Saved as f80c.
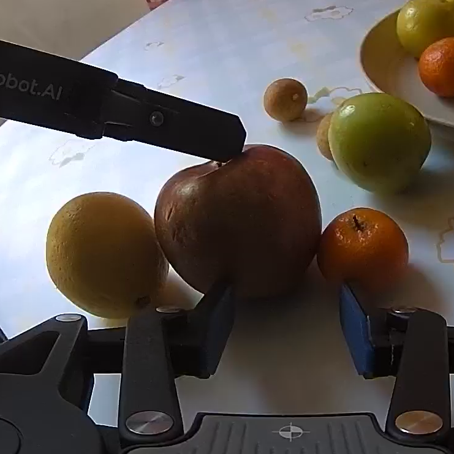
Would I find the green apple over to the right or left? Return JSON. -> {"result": "right"}
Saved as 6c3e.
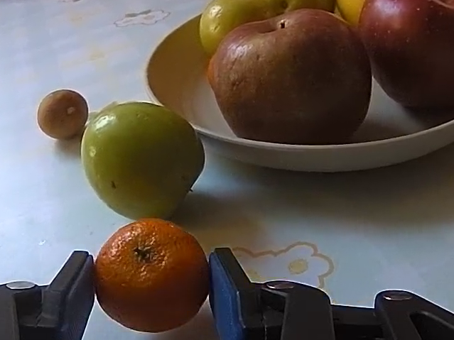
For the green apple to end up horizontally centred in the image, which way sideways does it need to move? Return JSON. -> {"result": "right"}
